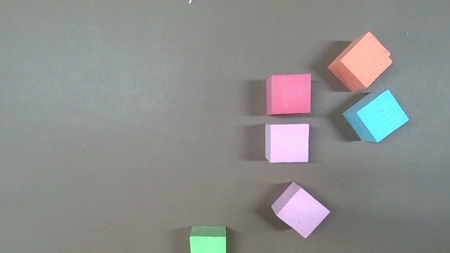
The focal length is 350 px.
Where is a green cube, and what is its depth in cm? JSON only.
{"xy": [207, 238], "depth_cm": 57.6}
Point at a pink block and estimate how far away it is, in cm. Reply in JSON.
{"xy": [297, 208], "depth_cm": 56.4}
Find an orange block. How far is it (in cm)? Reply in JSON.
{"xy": [363, 60], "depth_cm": 52.5}
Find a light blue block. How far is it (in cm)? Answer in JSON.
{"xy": [378, 115], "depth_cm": 53.5}
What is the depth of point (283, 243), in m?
0.636
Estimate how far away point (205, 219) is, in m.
0.633
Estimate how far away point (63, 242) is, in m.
0.648
